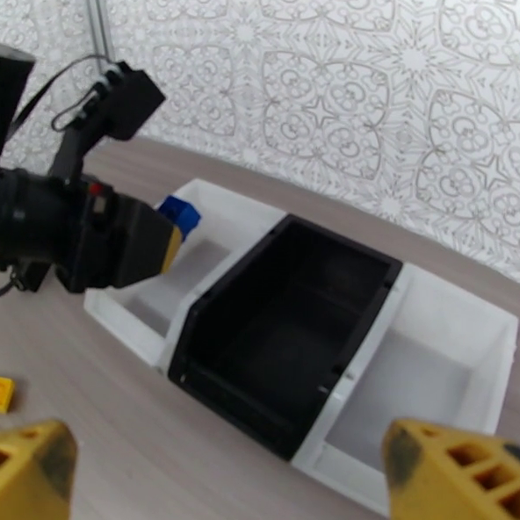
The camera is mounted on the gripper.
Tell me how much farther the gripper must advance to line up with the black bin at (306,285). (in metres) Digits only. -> 0.266
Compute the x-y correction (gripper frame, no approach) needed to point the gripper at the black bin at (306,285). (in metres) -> right by 0.073 / down by 0.106
